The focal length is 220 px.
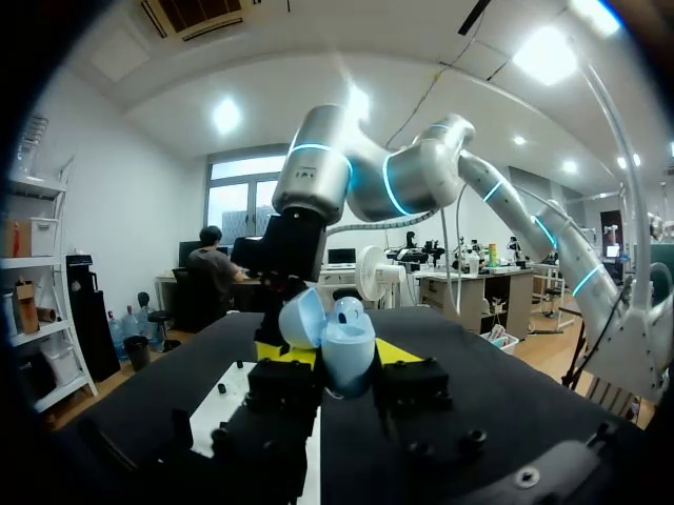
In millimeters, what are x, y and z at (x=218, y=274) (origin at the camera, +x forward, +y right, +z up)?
(1544, -1016, -134)

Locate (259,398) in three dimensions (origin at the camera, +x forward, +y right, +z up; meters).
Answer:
(0.063, -0.031, -0.051)

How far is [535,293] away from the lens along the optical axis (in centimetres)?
208.1

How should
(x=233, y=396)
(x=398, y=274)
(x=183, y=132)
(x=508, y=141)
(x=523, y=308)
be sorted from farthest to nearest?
(x=508, y=141) → (x=183, y=132) → (x=523, y=308) → (x=398, y=274) → (x=233, y=396)

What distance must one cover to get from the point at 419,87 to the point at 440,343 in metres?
2.194

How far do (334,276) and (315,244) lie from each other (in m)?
2.107

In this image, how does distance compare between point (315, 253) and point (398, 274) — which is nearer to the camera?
point (315, 253)

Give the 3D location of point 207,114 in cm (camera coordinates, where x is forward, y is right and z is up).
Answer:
(166.5, -149.8, 154.5)

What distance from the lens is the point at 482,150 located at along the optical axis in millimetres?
2632

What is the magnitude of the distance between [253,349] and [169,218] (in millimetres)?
2833

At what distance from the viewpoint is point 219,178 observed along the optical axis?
9.343 feet

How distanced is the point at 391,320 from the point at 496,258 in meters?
1.558

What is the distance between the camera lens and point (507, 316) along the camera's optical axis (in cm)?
146.2

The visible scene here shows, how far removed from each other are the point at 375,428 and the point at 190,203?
3.487 meters

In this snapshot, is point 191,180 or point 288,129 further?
point 191,180

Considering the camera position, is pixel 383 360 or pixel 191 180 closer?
pixel 383 360

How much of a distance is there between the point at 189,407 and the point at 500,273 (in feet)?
6.087

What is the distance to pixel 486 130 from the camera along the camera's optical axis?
208.2 centimetres

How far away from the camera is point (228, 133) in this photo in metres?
2.172

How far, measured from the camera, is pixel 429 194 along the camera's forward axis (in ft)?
0.885

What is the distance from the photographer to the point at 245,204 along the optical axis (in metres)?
2.887

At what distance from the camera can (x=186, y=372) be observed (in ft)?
0.867

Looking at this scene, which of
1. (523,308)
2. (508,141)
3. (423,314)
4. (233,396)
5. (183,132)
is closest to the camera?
(233,396)
